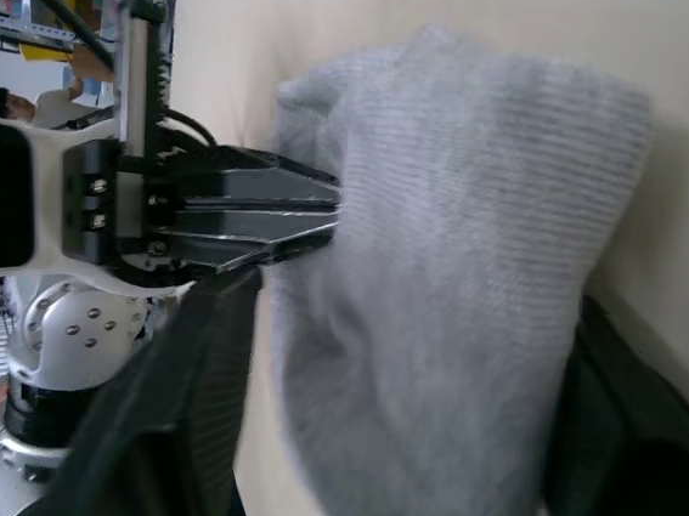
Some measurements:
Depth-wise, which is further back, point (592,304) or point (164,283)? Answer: point (164,283)
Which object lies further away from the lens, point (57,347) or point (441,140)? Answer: point (57,347)
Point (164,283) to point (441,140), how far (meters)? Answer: approximately 0.123 m
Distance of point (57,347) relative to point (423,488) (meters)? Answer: approximately 0.220 m
